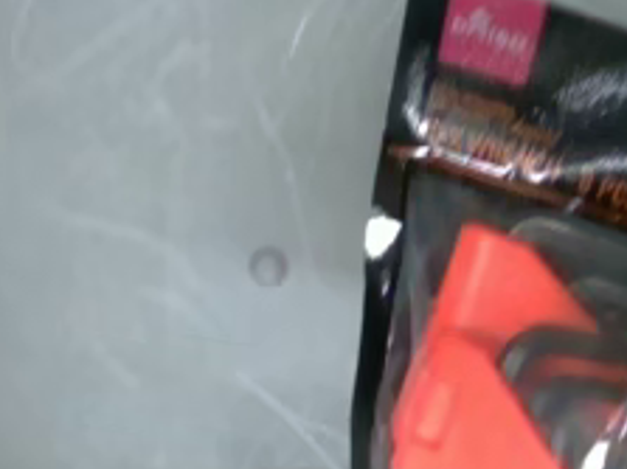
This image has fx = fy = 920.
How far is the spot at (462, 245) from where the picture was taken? It's roughly 135mm from the lens.
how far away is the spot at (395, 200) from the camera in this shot Roughly 144mm from the viewpoint.
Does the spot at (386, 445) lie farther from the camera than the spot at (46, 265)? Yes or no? no
